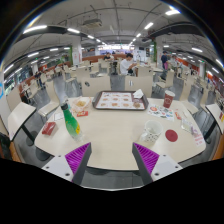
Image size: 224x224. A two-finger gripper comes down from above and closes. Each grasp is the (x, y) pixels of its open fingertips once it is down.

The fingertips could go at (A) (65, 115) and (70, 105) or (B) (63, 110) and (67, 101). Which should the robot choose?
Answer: A

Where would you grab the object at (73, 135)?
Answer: [[59, 109], [73, 109]]

